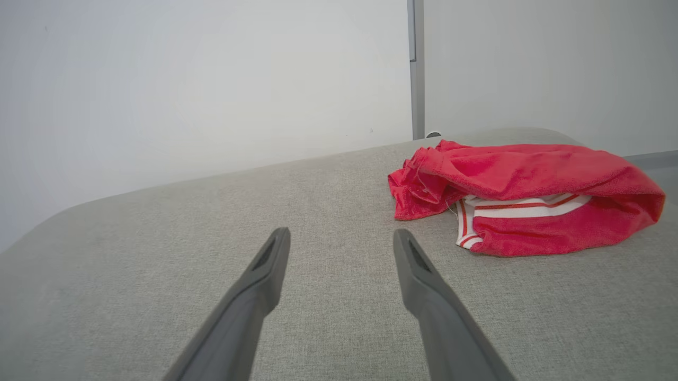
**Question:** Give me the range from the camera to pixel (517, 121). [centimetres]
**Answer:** Depth: 68.0 centimetres.

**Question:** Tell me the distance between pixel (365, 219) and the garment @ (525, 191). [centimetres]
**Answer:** Just about 15.3 centimetres.

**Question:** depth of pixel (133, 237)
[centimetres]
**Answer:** That's 36.9 centimetres.

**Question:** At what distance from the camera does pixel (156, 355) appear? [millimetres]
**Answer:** Somewhere near 223 millimetres.

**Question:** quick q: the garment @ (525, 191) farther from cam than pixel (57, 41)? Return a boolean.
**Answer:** False

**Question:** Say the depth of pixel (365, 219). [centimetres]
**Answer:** It's 29.7 centimetres away.

